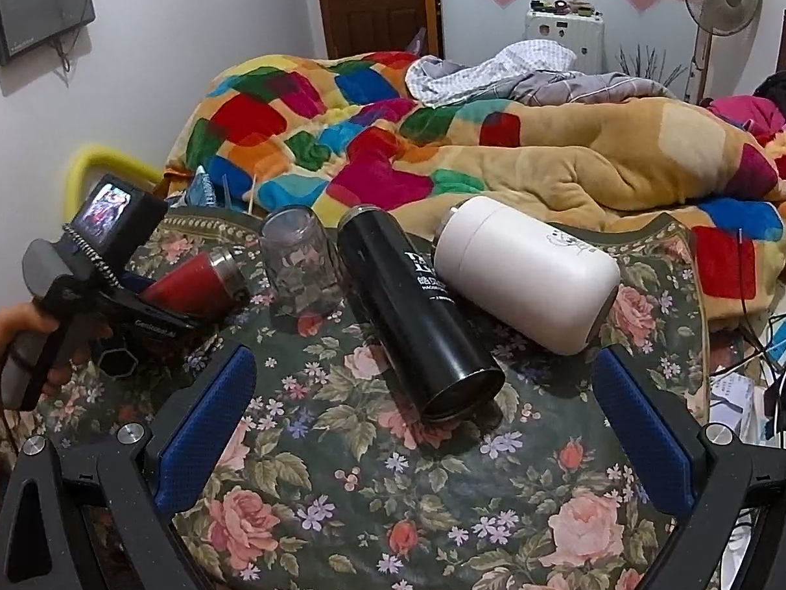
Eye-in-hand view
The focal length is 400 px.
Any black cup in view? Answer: yep
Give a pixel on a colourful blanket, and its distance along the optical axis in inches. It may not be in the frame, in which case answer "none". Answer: (498,152), 27.1in
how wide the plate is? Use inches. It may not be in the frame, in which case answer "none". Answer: none
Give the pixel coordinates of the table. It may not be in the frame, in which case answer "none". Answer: (433,535)
